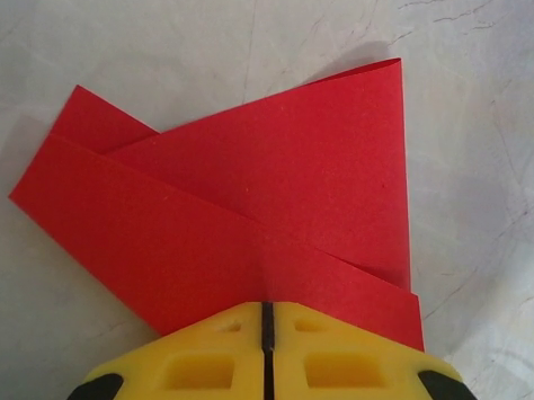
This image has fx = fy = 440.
In 3D, how far are the fingertips from the paper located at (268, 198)? Roughly is fine.
=> 3cm
